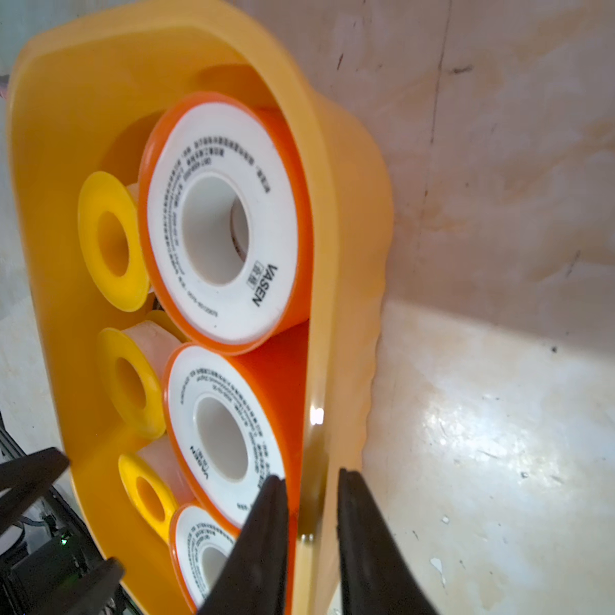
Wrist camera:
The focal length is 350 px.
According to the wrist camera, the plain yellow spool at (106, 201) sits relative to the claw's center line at 2.2 inches up.
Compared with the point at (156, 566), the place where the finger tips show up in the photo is higher.
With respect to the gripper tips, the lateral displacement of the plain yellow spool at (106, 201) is 3.7 inches to the left.
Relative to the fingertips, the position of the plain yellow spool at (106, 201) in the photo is higher.
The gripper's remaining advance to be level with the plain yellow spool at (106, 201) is 3.6 inches.
